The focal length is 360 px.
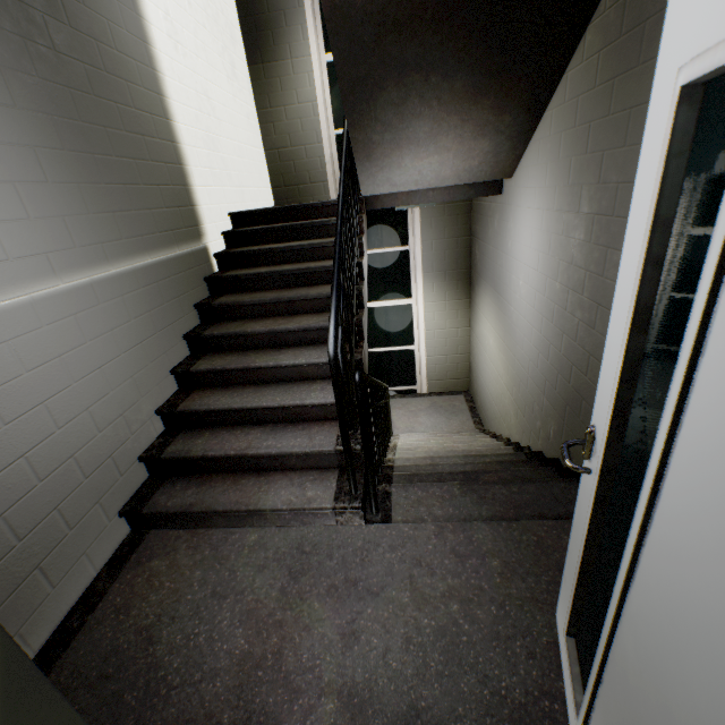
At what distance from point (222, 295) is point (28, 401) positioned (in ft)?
6.30

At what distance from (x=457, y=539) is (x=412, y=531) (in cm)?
24

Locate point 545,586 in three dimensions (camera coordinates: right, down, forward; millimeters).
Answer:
(867, 1060, 1718)

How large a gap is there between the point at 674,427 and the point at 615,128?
6.69 ft

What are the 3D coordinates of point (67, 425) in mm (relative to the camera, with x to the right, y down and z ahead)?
(-1572, 335, 1931)

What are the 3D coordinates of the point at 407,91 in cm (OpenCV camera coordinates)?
(31, -186, 249)

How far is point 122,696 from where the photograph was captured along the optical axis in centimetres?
150

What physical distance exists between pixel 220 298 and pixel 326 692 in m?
2.92

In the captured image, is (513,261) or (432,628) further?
(513,261)

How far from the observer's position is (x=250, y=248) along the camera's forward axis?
364cm

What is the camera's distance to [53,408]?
186cm

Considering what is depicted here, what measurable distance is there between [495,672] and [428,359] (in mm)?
5339

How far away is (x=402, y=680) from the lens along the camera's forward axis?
1.45 m

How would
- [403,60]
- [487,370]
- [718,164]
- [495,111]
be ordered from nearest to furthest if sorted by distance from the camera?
[718,164] < [403,60] < [495,111] < [487,370]

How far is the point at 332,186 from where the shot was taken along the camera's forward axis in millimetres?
5449

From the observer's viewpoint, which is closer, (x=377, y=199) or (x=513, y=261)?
(x=513, y=261)

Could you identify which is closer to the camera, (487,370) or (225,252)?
(225,252)

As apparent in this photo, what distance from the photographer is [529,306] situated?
3367 mm

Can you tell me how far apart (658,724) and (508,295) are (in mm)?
3778

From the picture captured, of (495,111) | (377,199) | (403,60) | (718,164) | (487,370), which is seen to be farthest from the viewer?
(487,370)

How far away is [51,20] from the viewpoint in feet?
6.59

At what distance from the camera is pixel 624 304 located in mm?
914

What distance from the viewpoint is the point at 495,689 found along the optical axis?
1392 millimetres
